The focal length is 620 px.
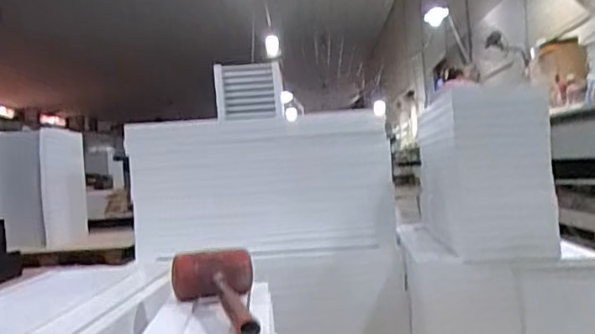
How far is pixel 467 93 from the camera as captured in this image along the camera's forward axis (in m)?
1.074

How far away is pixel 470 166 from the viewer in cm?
97.6

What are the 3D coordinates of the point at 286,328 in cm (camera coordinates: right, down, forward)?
(-2.0, 30.8, 119.0)

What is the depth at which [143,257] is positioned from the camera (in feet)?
4.281

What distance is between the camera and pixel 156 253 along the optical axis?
1306 mm

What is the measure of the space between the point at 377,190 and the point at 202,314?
1.902 ft

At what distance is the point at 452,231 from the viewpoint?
1004mm

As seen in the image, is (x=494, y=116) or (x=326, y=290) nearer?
(x=494, y=116)

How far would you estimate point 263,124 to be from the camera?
126.9 centimetres

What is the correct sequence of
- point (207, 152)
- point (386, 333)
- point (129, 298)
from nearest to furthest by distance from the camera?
1. point (129, 298)
2. point (386, 333)
3. point (207, 152)

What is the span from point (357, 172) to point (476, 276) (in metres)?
0.387

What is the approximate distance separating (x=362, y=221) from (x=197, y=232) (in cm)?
34.9

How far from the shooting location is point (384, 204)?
129.3cm

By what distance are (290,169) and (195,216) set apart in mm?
233

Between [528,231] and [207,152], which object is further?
[207,152]

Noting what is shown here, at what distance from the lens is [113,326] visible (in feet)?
2.450

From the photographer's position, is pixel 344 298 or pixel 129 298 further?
pixel 344 298

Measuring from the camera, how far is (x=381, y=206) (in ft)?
4.245

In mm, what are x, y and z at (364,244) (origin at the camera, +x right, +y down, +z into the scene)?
(140, 163, 1306)

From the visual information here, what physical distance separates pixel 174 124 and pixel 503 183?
2.197ft

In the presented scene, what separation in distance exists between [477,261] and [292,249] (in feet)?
1.523

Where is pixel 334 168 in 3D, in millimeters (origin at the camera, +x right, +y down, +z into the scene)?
(74, 3, 1268)

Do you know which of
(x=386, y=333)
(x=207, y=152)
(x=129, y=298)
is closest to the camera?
(x=129, y=298)
